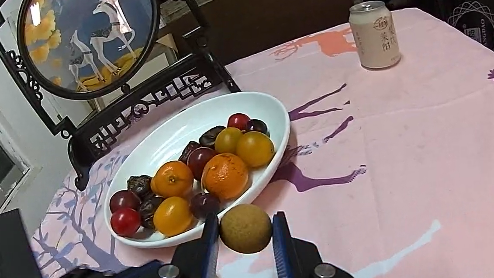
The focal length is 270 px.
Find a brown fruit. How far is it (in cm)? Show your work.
Position in the image: (245, 228)
Edges: (245, 204), (245, 254)
Span in the image = 254 - 204 = 50 px
Actual span ≈ 2.3 cm
Depth = focal length × actual span / span in the image = 270 × 2.3 / 50 = 12.4 cm
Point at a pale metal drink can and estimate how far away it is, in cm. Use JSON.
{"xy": [374, 35], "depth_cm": 30.8}
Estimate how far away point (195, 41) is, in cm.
47.8
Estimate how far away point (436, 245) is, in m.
0.14
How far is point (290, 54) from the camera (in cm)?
51.6
